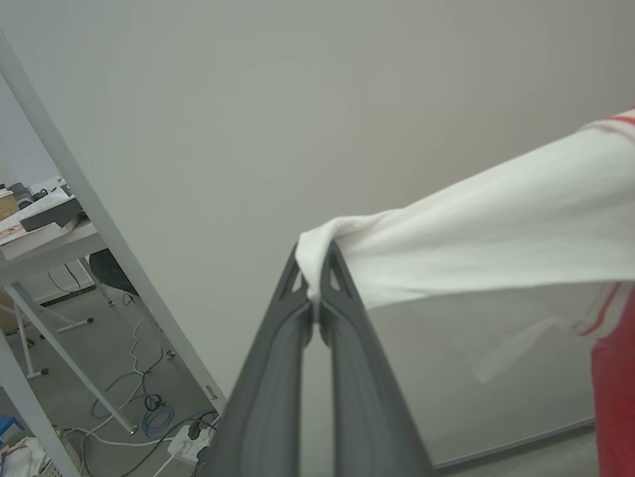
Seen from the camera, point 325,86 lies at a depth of 12 in.
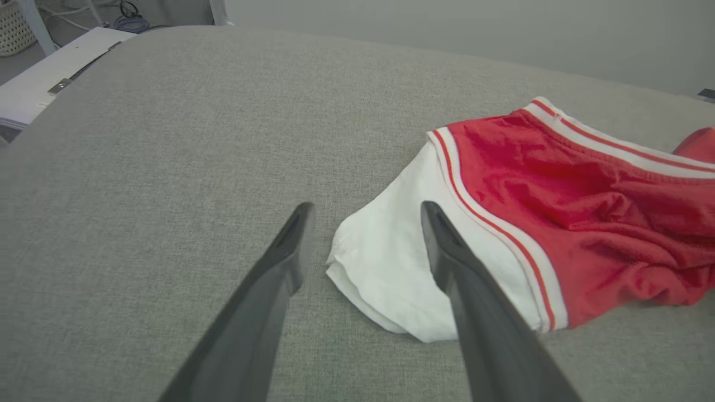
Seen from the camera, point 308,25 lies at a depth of 22 in.
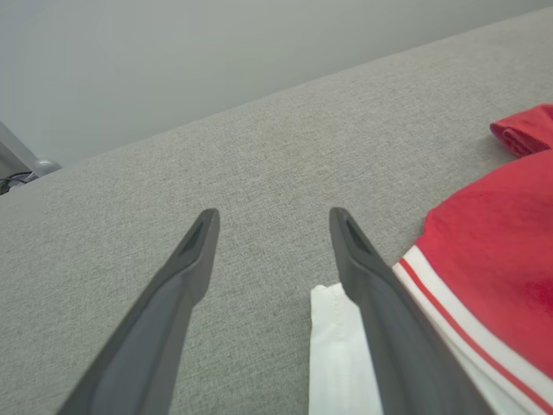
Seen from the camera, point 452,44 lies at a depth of 13 in.
